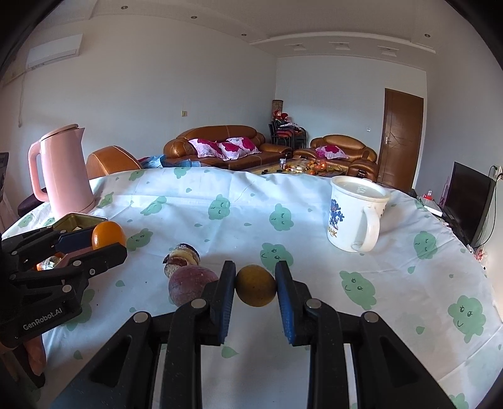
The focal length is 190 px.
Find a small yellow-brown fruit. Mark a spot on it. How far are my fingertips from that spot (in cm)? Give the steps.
Where the fingertips would meet: at (255, 270), depth: about 12.9 cm
Small yellow-brown fruit: at (256, 285), depth: about 10.6 cm
Forward = object depth - fingertip depth = 10.6 - 12.9 = -2.3 cm
Right of the fingertips: about 0.1 cm
Down from the fingertips: about 0.3 cm
Straight-line distance = sqrt(forward^2 + right^2 + down^2) = sqrt((-2.3)^2 + 0.1^2 + 0.3^2) = 2.3 cm
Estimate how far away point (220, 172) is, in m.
0.407
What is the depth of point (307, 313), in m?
0.072
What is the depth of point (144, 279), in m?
0.204
